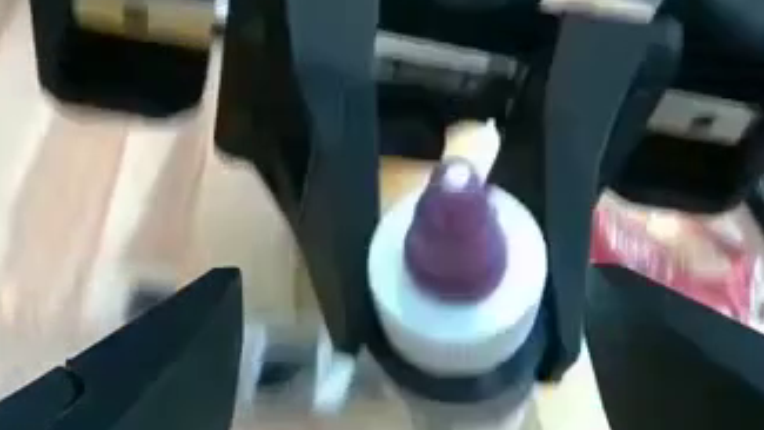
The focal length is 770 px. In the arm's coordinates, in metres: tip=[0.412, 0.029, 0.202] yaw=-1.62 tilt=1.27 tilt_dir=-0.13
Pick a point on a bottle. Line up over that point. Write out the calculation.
Bottle: pixel (450, 290)
Going straight down, the gripper lands at: (434, 305)
Gap right in the picture ≈ 0.002 m
Gap up in the picture ≈ 0.002 m
Picture right, in the arm's axes = (cos(yaw), sin(yaw)) = (cos(-1.62), sin(-1.62)) = (-0.049, -0.999)
Picture up, in the arm's axes = (-sin(yaw), cos(yaw)) = (0.999, -0.049)
Move = gap right × picture right + gap up × picture up = 0.002 × (-0.049, -0.999) + 0.002 × (0.999, -0.049) = (0.002, -0.002) m
Goal = tip + move = (0.412, 0.029) + (0.002, -0.002) = (0.414, 0.027) m
Distance to move = √(0.002² + (-0.002)²) = 0.003 m
Already lined up (within 0.02 m)? 0.003 < 0.02, so yes
